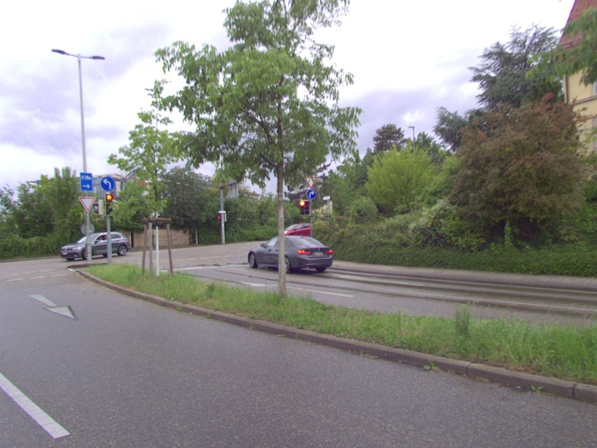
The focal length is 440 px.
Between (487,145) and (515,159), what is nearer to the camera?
(515,159)

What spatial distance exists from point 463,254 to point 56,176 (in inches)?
1524

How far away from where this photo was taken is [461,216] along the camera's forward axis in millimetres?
16909

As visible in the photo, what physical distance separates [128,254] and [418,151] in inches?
818

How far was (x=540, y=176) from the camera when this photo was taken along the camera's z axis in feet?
47.6

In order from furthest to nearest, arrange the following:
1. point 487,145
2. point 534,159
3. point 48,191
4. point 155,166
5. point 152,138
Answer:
point 48,191 > point 487,145 > point 534,159 > point 152,138 > point 155,166

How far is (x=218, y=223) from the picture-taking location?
4785 cm

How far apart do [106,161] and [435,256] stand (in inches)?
472

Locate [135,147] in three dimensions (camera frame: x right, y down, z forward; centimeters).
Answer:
(-437, -200, 1189)

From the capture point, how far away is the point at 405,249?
18.2 m

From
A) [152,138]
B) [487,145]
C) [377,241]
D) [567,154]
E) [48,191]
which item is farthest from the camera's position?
[48,191]

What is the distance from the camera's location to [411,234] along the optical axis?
18233 mm

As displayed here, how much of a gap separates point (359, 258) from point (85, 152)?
1455cm

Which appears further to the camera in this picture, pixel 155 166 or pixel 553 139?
pixel 553 139

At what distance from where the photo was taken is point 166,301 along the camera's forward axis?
9.68m

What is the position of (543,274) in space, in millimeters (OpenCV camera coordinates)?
(7972, 1594, 13934)

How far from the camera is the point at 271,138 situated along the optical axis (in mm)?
8143

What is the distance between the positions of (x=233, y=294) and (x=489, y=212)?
1017 centimetres

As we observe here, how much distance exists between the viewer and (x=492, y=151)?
15.7m

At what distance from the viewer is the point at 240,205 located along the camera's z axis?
49.5 meters

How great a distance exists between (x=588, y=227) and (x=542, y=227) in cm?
189

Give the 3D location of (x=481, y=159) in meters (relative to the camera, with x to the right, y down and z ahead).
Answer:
(6.73, -2.31, 15.92)

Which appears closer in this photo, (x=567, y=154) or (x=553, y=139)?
(x=567, y=154)
